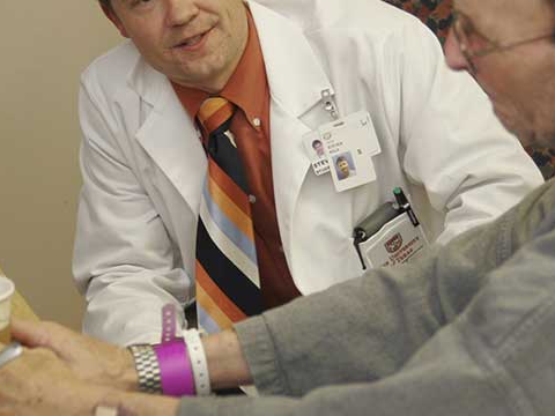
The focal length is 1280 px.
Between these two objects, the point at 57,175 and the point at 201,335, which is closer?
the point at 201,335

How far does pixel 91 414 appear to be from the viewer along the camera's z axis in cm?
127

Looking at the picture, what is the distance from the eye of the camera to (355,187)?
2094 mm

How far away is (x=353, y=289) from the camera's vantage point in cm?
149

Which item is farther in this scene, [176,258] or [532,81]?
[176,258]

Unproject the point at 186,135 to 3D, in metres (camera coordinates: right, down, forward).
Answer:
(-0.15, -0.12, 2.17)

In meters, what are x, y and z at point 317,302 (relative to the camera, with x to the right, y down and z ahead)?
(0.05, 0.11, 1.47)

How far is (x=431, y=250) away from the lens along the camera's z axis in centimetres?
158

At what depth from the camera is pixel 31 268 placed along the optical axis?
11.8 ft

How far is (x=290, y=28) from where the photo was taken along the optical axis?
2205 mm

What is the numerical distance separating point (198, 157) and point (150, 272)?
8.2 inches

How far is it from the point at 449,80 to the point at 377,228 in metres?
0.28

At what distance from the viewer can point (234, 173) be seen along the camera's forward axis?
2105mm

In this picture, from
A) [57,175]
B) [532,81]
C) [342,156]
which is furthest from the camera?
[57,175]

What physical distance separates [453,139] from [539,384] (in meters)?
0.97

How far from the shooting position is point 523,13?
4.25 feet

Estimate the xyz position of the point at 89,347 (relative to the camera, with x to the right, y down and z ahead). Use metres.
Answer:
(-0.21, 0.16, 1.46)

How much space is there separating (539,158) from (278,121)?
19.4 inches

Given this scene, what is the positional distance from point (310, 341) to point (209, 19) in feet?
2.59

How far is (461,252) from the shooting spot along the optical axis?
4.87 feet

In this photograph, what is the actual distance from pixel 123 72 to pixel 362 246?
0.53 m

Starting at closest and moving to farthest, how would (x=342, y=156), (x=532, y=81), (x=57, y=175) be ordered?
(x=532, y=81) → (x=342, y=156) → (x=57, y=175)
